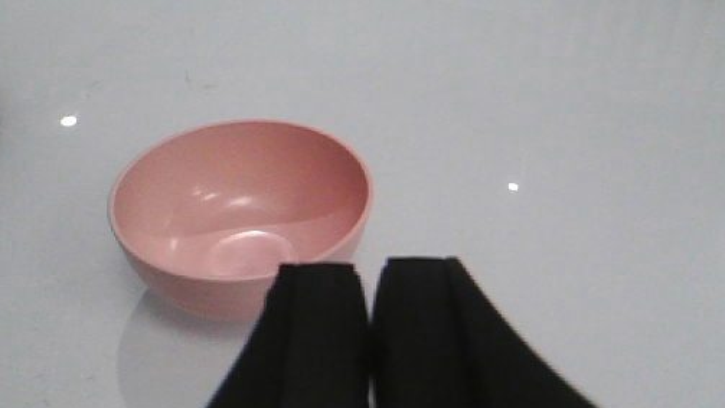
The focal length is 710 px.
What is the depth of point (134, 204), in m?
0.372
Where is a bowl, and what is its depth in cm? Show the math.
Pixel: (228, 202)
Opposite edges: (137, 271), (346, 145)
Apparent span = sqrt((346 - 137)**2 + (271 - 145)**2) = 244 px
True span ~ 13.3 cm
Distance from the camera = focal length * true span / apparent span = 710 * 13.3 / 244 = 38.7 cm
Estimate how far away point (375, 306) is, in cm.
11.4
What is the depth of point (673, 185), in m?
0.479
